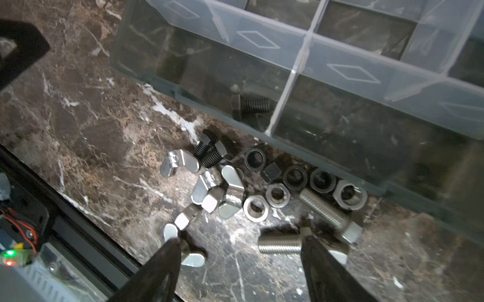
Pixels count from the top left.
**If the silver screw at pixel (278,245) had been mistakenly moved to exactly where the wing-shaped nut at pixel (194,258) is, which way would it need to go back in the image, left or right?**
right

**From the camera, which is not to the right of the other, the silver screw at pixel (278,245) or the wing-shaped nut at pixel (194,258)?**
the wing-shaped nut

